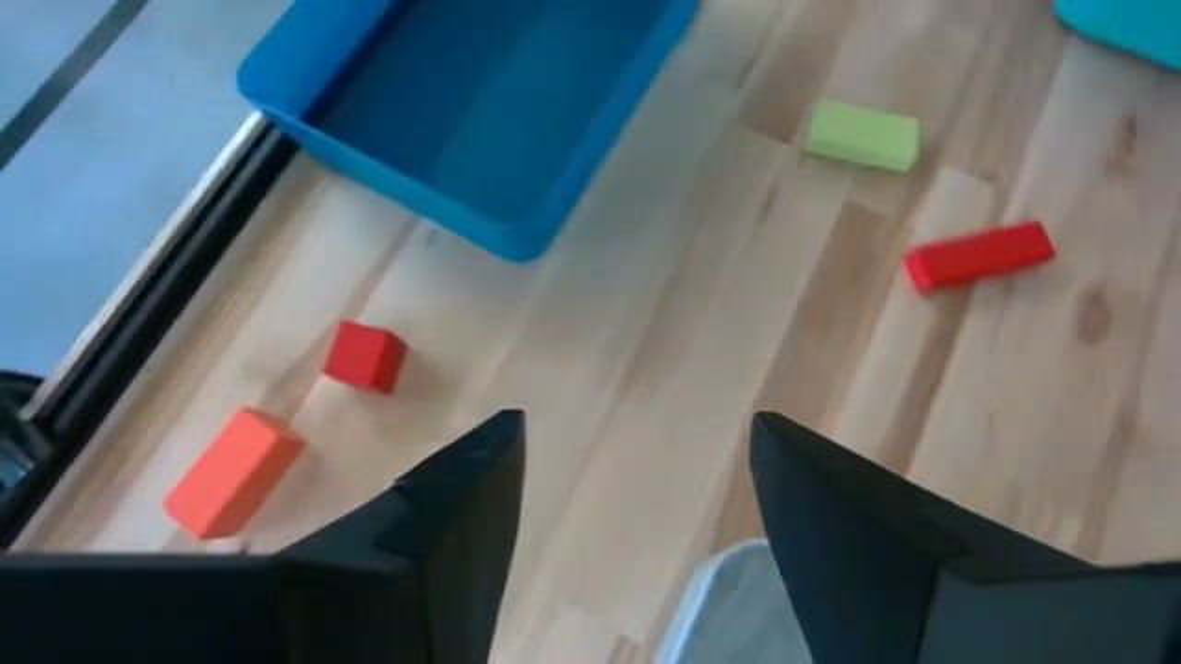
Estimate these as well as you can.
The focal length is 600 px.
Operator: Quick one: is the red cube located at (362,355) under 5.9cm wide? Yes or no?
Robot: yes
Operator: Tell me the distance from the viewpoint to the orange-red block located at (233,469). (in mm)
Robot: It's 291mm away.
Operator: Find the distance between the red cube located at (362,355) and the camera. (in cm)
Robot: Somewhere near 31cm.
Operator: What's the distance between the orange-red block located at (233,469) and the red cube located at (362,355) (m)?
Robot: About 0.08m apart.
